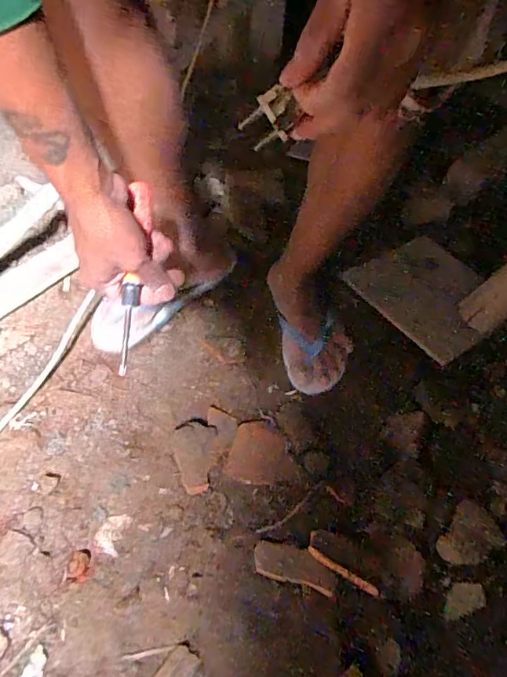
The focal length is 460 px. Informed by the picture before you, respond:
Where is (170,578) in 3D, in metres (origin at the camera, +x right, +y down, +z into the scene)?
(-0.097, 0.281, 0.536)

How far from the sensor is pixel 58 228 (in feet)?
2.823

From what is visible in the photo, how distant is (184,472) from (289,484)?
0.140 meters

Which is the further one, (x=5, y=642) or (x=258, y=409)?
(x=258, y=409)

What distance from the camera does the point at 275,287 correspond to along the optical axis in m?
0.762

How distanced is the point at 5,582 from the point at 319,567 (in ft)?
1.186

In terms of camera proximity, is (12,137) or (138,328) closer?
(138,328)

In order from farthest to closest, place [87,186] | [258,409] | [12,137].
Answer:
1. [12,137]
2. [258,409]
3. [87,186]

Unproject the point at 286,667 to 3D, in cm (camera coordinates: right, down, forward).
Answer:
(3.6, 35.7, 49.7)

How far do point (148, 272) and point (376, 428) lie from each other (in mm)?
402

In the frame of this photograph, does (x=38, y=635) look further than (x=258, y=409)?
No

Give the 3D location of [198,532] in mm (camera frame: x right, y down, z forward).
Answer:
(-67, 238, 564)

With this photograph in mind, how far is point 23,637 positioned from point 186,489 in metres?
0.229

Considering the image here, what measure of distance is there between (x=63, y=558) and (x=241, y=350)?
36.4 cm

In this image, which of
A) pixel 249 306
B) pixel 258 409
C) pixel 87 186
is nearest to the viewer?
pixel 87 186

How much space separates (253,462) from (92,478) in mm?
210

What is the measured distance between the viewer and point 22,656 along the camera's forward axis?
494mm

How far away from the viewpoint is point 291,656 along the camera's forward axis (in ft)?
1.651

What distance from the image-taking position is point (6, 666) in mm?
489

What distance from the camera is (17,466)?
23.45 inches

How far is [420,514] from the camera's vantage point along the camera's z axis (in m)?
0.583

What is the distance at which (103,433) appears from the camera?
0.628 metres

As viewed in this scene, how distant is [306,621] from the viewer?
520 millimetres
